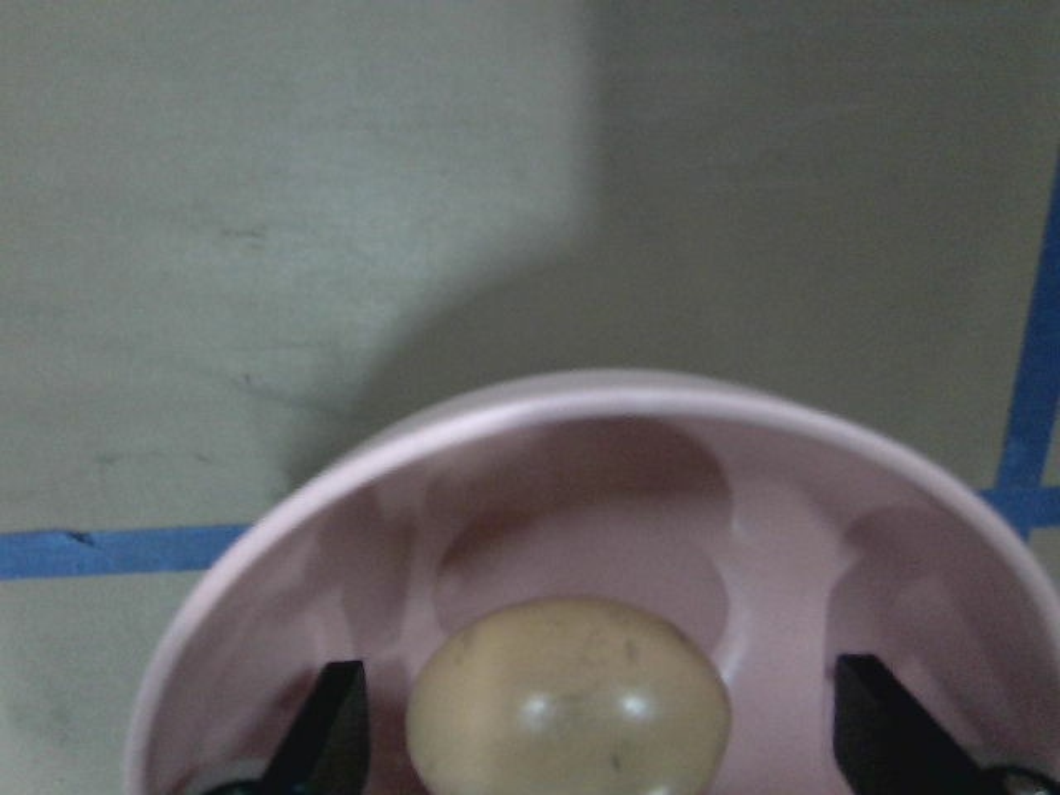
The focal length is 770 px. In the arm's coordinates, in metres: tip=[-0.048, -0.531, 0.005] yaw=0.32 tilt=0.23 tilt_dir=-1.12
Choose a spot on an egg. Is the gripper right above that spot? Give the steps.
Egg: at (557, 696)
Going straight down, the gripper lands at: (590, 652)
Gap right in the image: about -0.010 m
Gap up in the image: about 0.022 m, ignoring height (the point only appears below the landing spot because of the viewpoint)
Image right, in the arm's axes = (cos(yaw), sin(yaw)) = (cos(0.32), sin(0.32)) = (0.949, 0.315)
Image up, in the arm's axes = (-sin(yaw), cos(yaw)) = (-0.315, 0.949)
Move = gap right * image right + gap up * image up = -0.010 * (0.949, 0.315) + 0.022 * (-0.315, 0.949) = (-0.016, 0.018) m
Target = tip + move = (-0.048, -0.531) + (-0.016, 0.018) = (-0.064, -0.513) m
Distance to move = sqrt((-0.016)^2 + 0.018^2) = 0.024 m
Lined up (within 0.02 m)? 0.024 >= 0.02, so no
